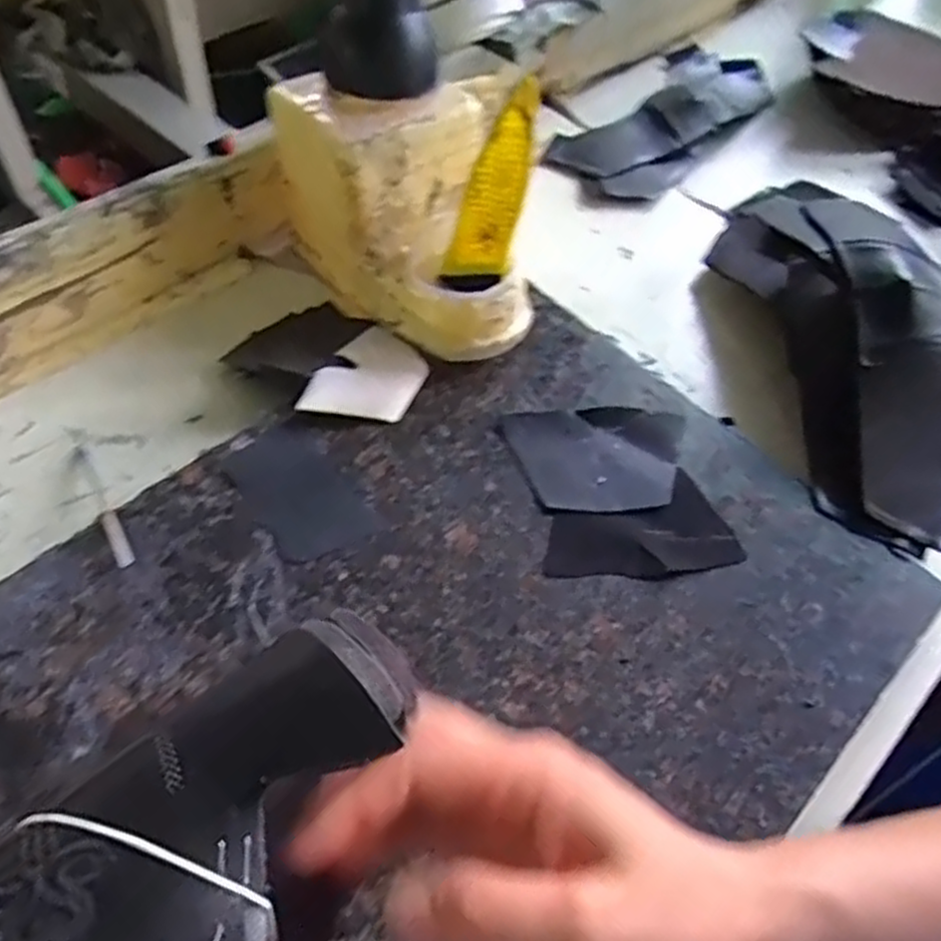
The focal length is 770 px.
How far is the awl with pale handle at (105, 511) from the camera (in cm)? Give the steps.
Edges: (80, 444), (128, 567)
True span ≈ 7.4 cm
Apparent span = √((128 - 80)² + (567 - 444)²) = 132 px
Depth = focal length · true span / apparent span = 770 · 7.4 / 132 = 43.2 cm
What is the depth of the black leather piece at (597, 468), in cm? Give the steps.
Edges: (519, 463), (674, 464)
True span ≈ 9.3 cm
Apparent span = √((674 - 519)² + (464 - 463)²) = 155 px
Depth = focal length · true span / apparent span = 770 · 9.3 / 155 = 46.2 cm
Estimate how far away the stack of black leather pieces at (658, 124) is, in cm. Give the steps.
Edges: (588, 182), (756, 60)
True span ≈ 18.9 cm
Apparent span = √((756 - 588)² + (182 - 60)²) = 208 px
Depth = focal length · true span / apparent span = 770 · 18.9 / 208 = 70.0 cm
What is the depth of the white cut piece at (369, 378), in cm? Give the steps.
Edges: (381, 327), (326, 414)
True span ≈ 6.4 cm
Apparent span = √((381 - 326)² + (414 - 327)²) = 103 px
Depth = focal length · true span / apparent span = 770 · 6.4 / 103 = 47.8 cm
